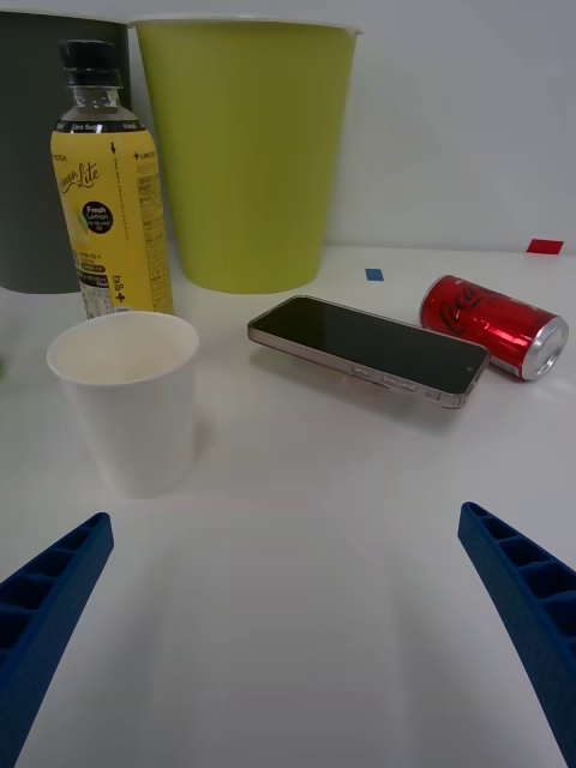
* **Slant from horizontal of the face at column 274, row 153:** 83 deg
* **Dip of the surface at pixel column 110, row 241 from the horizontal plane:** 90 deg
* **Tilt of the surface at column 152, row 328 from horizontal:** 79 deg
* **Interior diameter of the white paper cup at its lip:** 6 cm
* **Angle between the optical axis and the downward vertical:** 56 deg
